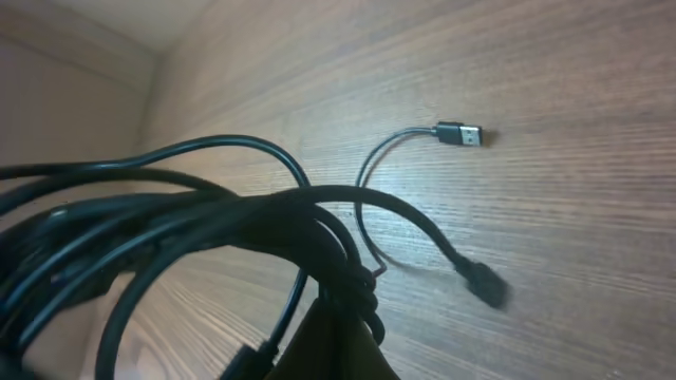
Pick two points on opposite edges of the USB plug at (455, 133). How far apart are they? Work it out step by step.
Real span ≈ 3.3 cm
Edge pixels: (433, 130), (482, 137)
Apparent span = √((482 - 433)² + (137 - 130)²) = 49 px
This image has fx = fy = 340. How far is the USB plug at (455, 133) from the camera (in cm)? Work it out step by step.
Distance from the camera = focal length · real span / apparent span = 340 · 3.3 / 49 = 22.9 cm
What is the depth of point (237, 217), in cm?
8.7
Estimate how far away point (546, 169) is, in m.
0.18
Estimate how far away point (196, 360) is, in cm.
40.2
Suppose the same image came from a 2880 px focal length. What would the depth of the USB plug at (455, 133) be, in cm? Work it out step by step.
Distance from the camera = focal length · real span / apparent span = 2880 · 3.3 / 49 = 194.0 cm
